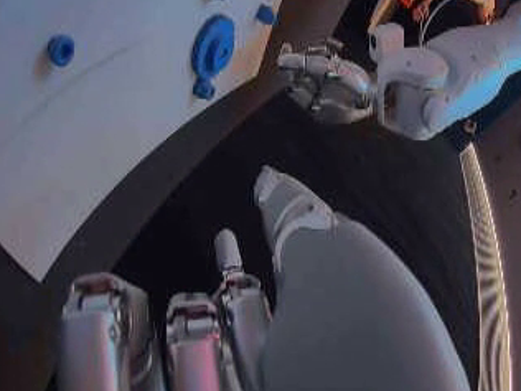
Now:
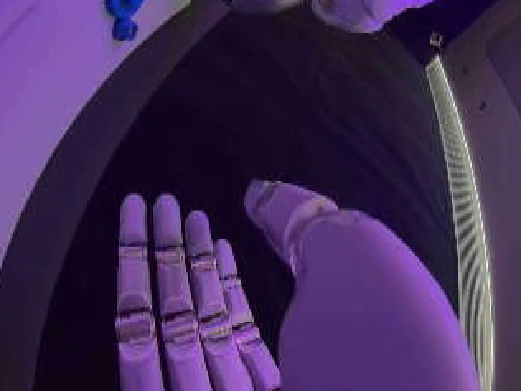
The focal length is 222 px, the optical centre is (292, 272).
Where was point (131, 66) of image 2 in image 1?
[203, 120]
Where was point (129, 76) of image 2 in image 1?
[200, 128]
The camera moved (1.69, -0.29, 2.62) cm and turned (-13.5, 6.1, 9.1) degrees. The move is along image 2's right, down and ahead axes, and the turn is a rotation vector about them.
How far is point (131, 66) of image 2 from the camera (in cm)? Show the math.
Match in image 1: (203, 120)
Lens distortion: too large to triangulate
Depth: about 19.1 cm
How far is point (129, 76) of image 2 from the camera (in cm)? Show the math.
Match in image 1: (200, 128)
Lens distortion: too large to triangulate
Depth: about 19.8 cm
